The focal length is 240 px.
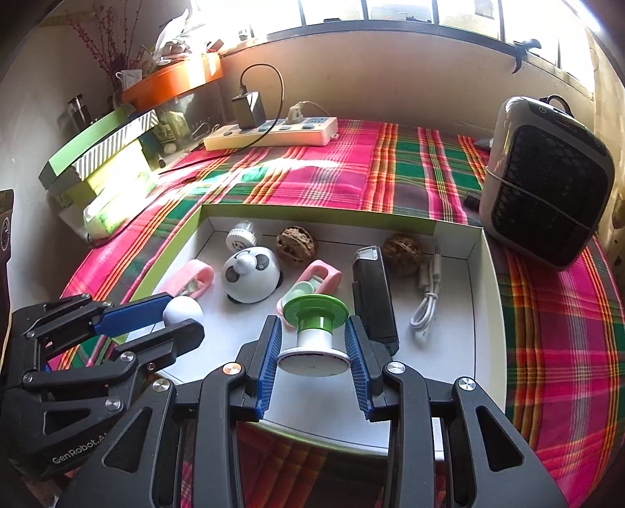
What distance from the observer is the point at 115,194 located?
0.28m

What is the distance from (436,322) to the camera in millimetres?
139

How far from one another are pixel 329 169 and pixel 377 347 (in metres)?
0.23

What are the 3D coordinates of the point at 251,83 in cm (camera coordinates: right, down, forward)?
(-14.6, -43.7, 45.9)

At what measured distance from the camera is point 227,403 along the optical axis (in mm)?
62

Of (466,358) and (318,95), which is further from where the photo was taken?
(318,95)

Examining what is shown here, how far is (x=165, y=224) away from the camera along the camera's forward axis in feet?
0.86

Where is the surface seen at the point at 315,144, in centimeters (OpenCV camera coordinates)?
(0.6, -17.7, 33.2)

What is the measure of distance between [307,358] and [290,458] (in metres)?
0.07

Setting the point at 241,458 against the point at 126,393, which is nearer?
the point at 126,393

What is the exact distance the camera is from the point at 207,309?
17.0cm

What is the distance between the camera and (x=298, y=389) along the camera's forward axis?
0.13m

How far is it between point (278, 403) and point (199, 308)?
0.07 metres

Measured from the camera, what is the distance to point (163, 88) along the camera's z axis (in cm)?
33.7

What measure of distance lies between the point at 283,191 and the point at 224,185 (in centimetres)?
9.7

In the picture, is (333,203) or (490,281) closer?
(490,281)

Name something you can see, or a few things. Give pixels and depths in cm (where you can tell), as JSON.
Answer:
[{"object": "orange tray", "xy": [172, 82], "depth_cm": 33.6}, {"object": "green-and-white spool", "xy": [315, 324], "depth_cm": 10.7}, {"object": "panda dome", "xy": [252, 277], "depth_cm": 16.4}, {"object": "white power strip", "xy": [274, 135], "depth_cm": 34.4}, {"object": "black bar", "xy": [373, 297], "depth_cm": 13.0}, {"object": "white cable", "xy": [426, 305]}]

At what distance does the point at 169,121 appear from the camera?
42.3cm
